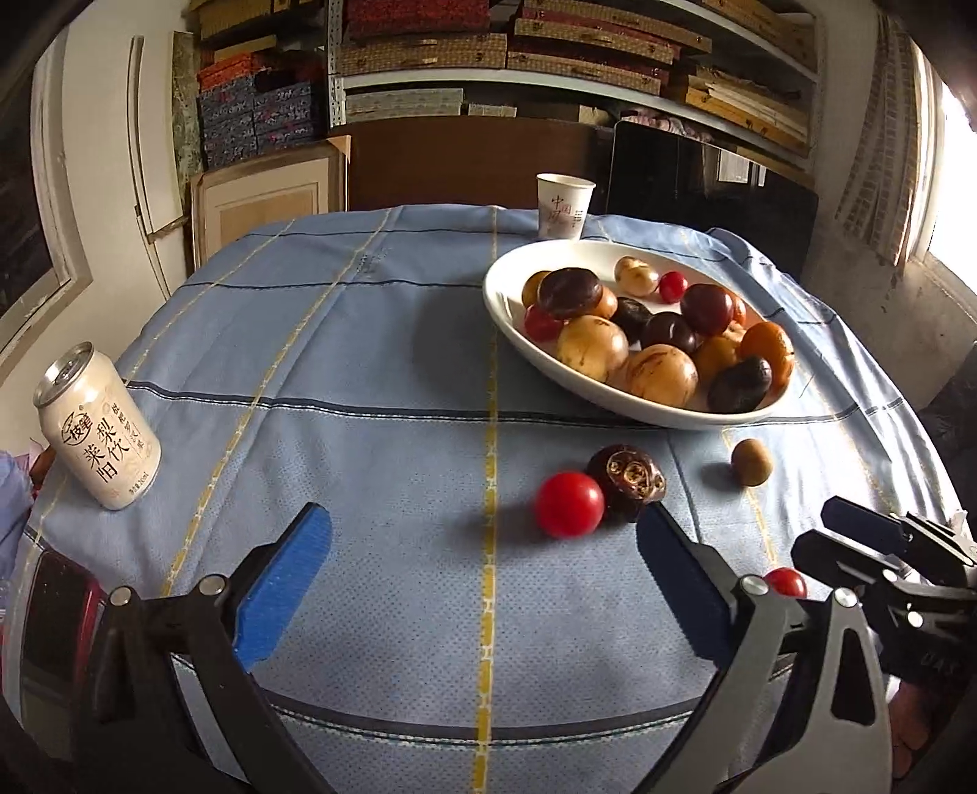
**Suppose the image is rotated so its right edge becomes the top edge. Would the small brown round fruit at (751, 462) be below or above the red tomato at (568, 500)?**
above

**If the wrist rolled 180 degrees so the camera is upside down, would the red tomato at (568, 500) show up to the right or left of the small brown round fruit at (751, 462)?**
right

